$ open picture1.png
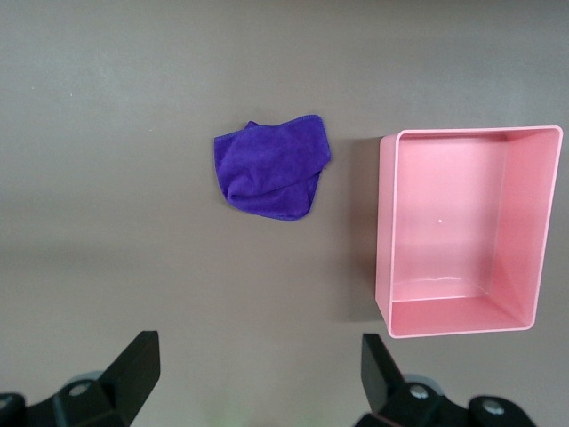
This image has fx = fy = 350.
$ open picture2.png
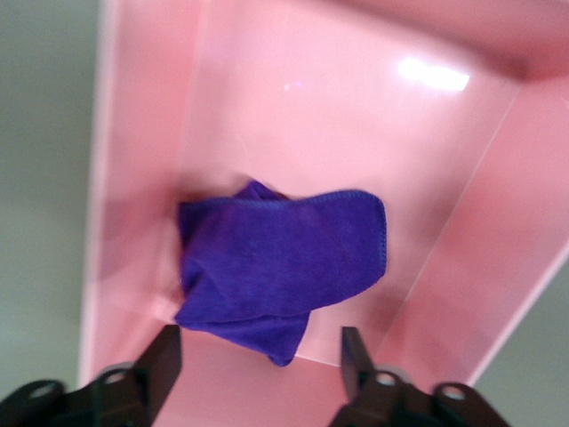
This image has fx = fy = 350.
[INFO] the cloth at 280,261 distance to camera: 265 millimetres.
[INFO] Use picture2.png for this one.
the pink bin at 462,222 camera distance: 261 millimetres.
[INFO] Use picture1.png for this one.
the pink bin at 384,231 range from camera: 556 millimetres.
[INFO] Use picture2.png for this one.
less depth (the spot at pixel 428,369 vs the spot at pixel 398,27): The spot at pixel 398,27.
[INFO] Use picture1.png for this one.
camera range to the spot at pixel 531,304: 553 millimetres.
